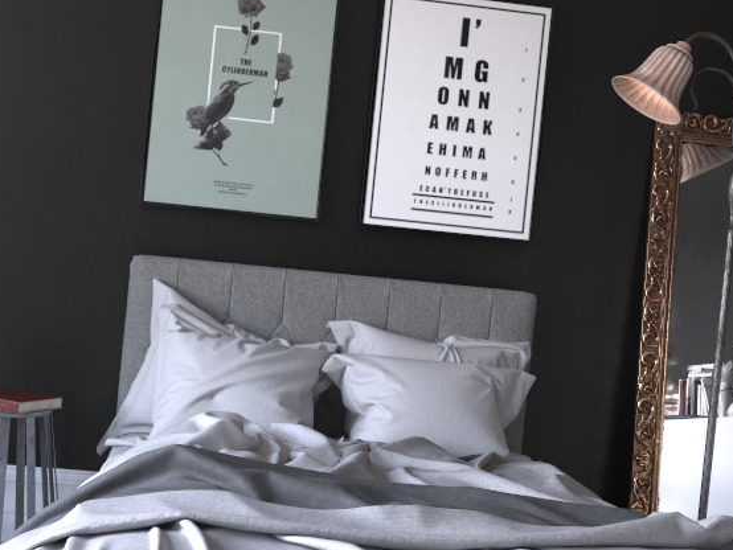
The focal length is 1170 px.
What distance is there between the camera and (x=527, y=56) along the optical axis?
5.30 meters

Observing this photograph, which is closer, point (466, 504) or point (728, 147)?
point (466, 504)

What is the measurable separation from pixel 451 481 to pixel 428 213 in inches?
72.4

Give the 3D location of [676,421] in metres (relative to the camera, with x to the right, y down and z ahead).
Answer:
(1.40, 0.66, 5.34)

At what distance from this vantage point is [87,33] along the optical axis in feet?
16.7

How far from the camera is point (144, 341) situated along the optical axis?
16.3ft

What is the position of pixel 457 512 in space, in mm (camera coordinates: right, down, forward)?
(235, 618, 3060)

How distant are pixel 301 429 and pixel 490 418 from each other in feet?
3.03

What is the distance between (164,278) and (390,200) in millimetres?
1060

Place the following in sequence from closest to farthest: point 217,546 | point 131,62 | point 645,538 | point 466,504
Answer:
point 217,546 < point 645,538 < point 466,504 < point 131,62

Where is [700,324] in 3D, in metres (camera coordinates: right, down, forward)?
(1.52, 0.23, 5.39)

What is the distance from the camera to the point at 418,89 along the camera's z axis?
17.2ft

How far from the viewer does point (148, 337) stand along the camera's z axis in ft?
16.3

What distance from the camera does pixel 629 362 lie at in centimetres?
546

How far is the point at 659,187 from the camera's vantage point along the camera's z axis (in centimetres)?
540

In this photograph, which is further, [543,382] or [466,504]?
[543,382]

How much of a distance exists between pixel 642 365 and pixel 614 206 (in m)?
0.74

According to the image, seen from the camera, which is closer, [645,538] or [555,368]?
[645,538]

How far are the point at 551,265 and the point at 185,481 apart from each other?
2.73 metres

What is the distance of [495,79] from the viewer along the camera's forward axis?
5288mm

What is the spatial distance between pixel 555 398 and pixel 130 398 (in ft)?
6.35

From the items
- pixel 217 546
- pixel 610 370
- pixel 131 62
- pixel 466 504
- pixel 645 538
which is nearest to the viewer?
pixel 217 546

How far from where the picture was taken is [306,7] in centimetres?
516
